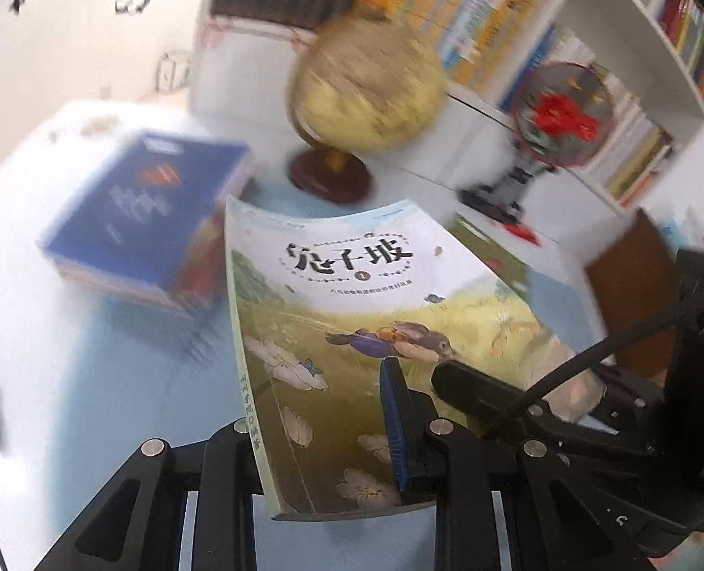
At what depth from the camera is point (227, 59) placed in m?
0.375

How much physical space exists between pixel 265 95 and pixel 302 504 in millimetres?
540

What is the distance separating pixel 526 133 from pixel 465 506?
555 millimetres

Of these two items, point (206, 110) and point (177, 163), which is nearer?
point (177, 163)

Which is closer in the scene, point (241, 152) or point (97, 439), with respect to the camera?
point (97, 439)

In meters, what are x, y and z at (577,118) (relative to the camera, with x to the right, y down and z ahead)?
(0.385, -0.282, 0.370)

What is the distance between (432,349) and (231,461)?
124 mm

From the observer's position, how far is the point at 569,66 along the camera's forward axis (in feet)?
1.000

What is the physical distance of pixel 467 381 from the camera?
13.4cm

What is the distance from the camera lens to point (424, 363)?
0.155 m

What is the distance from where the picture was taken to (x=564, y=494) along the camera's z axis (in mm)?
50

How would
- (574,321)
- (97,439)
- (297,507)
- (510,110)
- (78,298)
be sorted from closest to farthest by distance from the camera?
(297,507) < (97,439) < (78,298) < (510,110) < (574,321)

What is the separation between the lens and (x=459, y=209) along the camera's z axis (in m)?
0.542

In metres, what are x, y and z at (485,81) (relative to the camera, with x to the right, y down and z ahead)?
(0.234, -0.355, 0.423)

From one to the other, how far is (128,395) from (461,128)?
1.928 feet

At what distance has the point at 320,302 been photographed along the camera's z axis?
0.542 ft

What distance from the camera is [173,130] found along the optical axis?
1.330ft

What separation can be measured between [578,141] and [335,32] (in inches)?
17.67

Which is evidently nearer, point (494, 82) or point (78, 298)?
point (78, 298)

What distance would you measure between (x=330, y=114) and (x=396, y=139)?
0.260 ft

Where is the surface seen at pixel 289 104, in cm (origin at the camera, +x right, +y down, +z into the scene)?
(-6.9, -20.4, 30.7)

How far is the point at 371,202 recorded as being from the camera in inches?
17.97

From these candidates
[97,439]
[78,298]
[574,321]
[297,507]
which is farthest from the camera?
[574,321]
